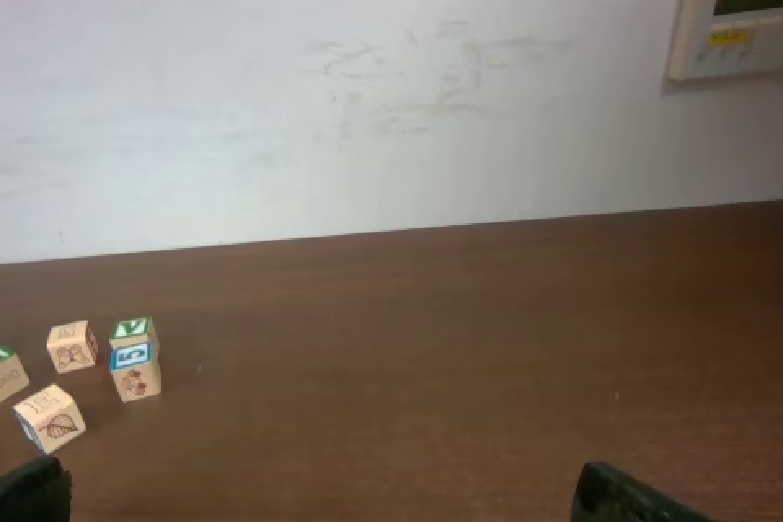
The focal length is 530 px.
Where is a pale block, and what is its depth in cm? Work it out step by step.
Position in the image: (49, 413)
Edges: (37, 394), (64, 442)
Size in the image = √((64 - 37)² + (442 - 394)²) = 55 px
True size ≈ 3.8 cm
Distance from the camera = focal length × true size / size in the image = 530 × 3.8 / 55 = 36.6 cm
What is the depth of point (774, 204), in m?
0.577
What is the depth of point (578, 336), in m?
0.409
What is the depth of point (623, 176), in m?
0.581
